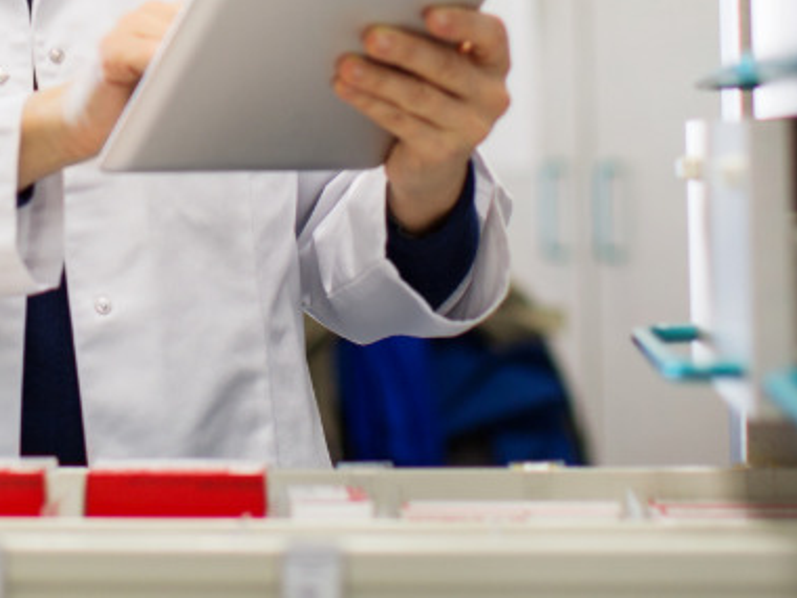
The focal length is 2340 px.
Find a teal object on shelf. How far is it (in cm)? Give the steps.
Location: (676, 361)
Edge pixels: (634, 334), (741, 376)
Apparent span = sqrt((741 - 634)**2 + (376 - 334)**2) = 115 px
Real span ~ 6.1 cm
Distance = focal length * real span / apparent span = 2340 * 6.1 / 115 = 124.1 cm
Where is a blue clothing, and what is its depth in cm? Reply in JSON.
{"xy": [49, 322], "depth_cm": 157.6}
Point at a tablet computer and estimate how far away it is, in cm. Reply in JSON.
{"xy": [324, 1], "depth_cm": 123.8}
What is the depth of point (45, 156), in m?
1.424
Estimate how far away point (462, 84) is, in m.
1.327
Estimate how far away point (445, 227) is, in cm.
150.1
